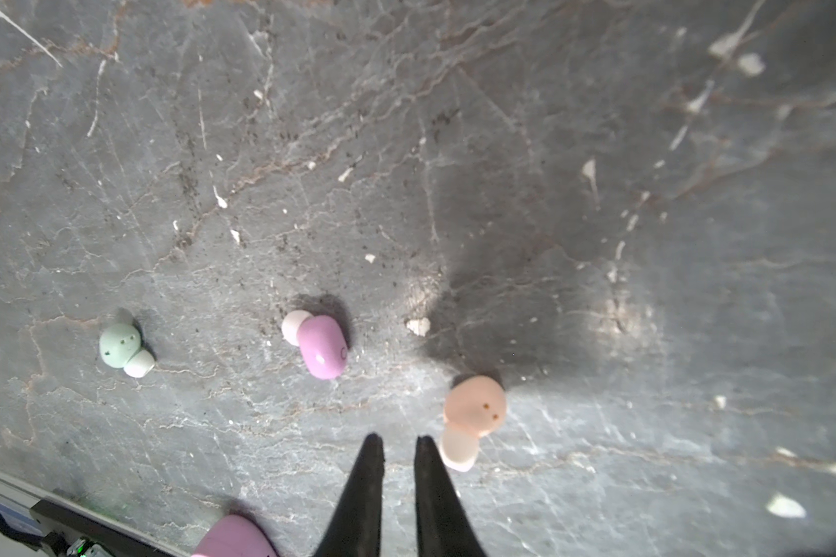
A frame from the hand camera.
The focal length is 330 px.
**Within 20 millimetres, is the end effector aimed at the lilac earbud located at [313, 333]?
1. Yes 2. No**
2. No

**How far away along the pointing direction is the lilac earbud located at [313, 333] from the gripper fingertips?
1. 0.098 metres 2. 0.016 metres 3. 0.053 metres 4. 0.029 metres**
4. 0.029 metres

